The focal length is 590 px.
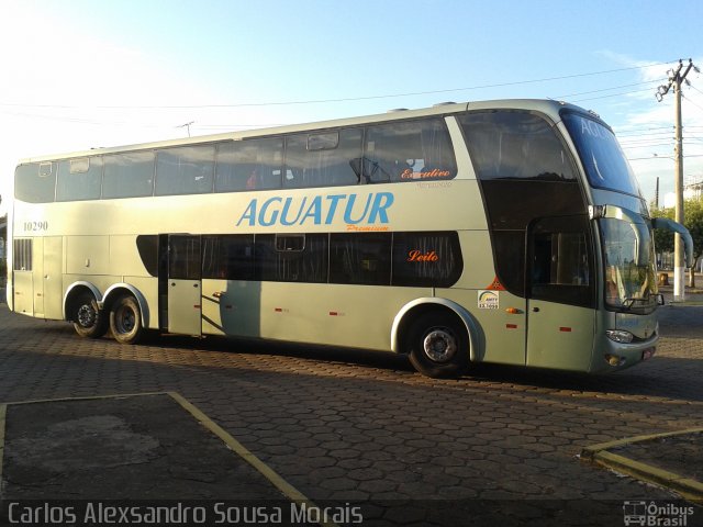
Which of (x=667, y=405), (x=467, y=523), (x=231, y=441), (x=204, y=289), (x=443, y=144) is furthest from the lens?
(x=204, y=289)

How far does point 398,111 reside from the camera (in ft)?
31.7

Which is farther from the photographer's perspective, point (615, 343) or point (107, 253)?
point (107, 253)

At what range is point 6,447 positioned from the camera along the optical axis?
17.2 feet

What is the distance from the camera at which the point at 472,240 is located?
28.7 ft

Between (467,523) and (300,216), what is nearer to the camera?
(467,523)

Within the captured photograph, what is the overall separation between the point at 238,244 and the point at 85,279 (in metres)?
4.53

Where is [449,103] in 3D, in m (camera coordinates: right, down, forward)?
(1.53, -2.49, 9.20)

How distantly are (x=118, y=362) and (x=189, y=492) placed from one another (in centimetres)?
679

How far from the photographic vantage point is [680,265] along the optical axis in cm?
2580

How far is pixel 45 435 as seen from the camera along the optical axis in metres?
5.63

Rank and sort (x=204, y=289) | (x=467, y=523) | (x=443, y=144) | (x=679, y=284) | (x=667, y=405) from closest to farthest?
(x=467, y=523) < (x=667, y=405) < (x=443, y=144) < (x=204, y=289) < (x=679, y=284)

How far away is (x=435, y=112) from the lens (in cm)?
920

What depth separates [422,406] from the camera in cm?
733

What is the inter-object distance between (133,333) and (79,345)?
1.15 m

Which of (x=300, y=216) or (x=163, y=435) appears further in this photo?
(x=300, y=216)

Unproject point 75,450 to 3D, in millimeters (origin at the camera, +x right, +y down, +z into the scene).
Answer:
(-2440, 1654, 5211)

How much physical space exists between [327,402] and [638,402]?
4111 mm

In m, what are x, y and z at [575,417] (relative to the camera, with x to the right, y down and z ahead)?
(2.62, 1.81, 6.91)

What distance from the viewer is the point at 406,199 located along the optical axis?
9289 mm

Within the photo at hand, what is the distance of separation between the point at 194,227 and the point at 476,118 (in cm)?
594

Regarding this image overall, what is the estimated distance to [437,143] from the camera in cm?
909

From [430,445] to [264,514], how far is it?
86.4 inches
